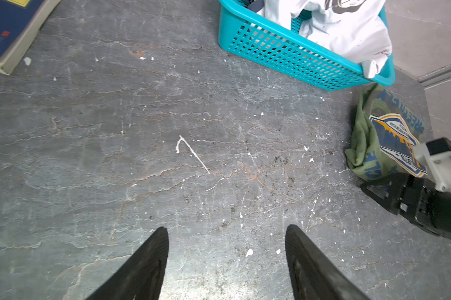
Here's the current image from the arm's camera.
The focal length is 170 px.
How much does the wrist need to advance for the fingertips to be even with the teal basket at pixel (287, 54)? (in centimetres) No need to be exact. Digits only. 26
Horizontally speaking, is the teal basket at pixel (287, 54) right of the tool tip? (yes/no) yes
